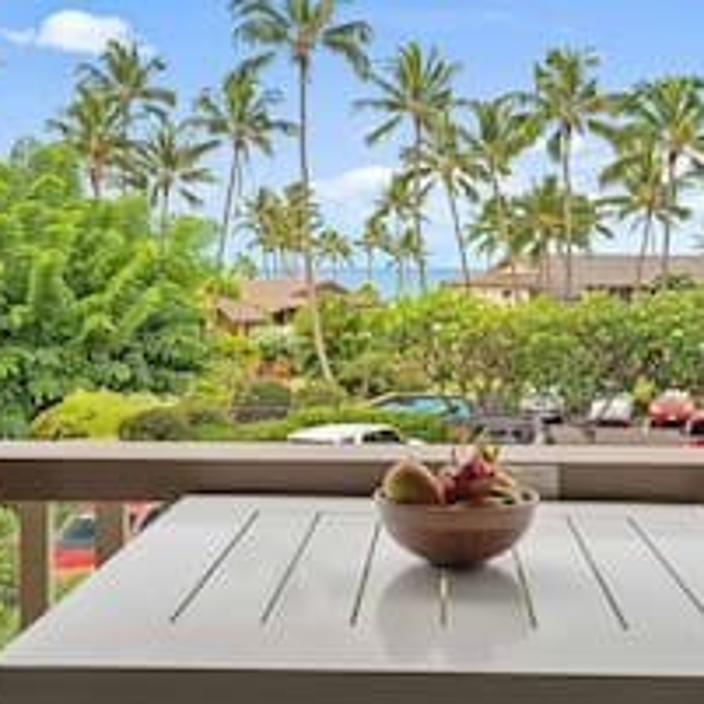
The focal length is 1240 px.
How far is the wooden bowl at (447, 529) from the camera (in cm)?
119.1
